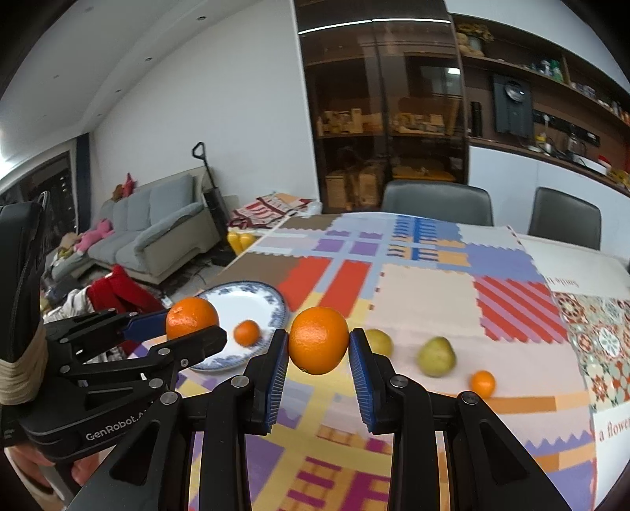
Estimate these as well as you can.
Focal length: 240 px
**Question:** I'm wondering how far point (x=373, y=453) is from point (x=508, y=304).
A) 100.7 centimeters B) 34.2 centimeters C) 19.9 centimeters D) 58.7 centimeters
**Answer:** B

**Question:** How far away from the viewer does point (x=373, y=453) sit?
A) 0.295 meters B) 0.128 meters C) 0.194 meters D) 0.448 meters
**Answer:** C

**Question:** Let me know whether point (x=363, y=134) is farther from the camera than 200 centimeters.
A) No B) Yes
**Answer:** A

